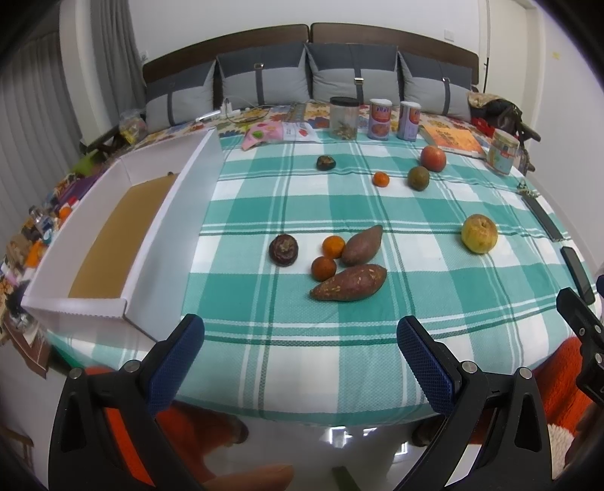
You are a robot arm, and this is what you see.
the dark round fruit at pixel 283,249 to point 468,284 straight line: 27 cm
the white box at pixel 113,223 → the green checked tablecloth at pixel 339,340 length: 54 cm
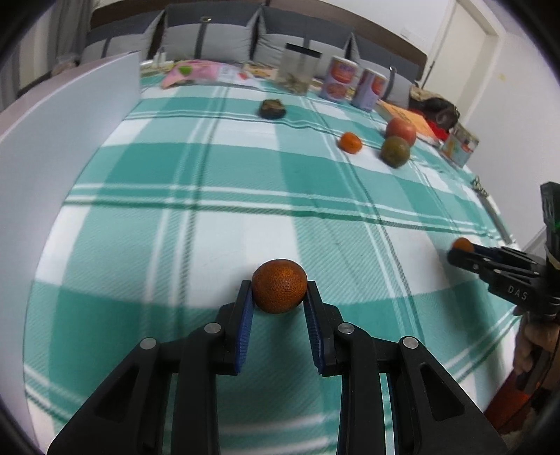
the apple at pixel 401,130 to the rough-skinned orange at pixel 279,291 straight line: 40 cm
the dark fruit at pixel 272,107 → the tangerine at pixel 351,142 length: 12 cm
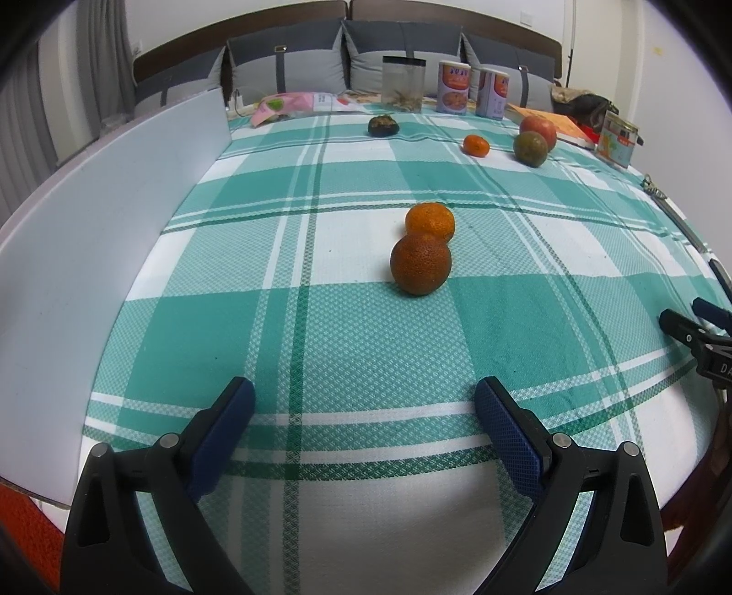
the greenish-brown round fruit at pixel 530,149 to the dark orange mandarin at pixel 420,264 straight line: 29 cm
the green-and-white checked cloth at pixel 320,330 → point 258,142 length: 35 cm
